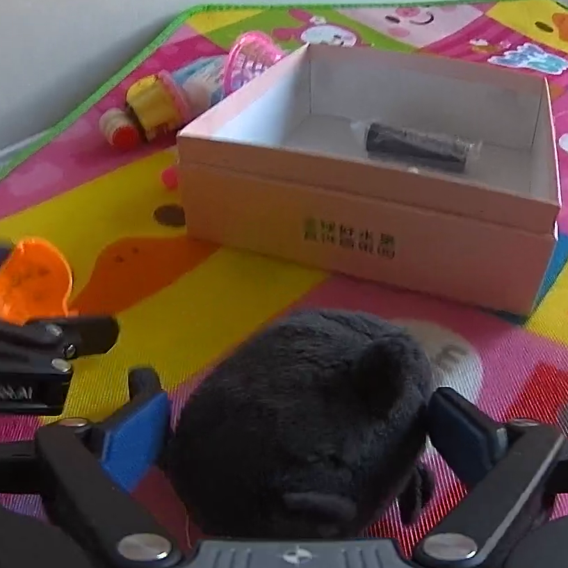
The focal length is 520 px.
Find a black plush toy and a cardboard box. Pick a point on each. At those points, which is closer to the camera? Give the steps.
Black plush toy: at (303, 435), depth ≈ 10.9 cm
Cardboard box: at (276, 168), depth ≈ 24.6 cm
Comparison: 10.9 < 24.6
Closer to the camera: black plush toy
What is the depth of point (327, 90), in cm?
40.4
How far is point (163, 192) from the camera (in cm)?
34.3
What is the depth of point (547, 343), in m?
0.22
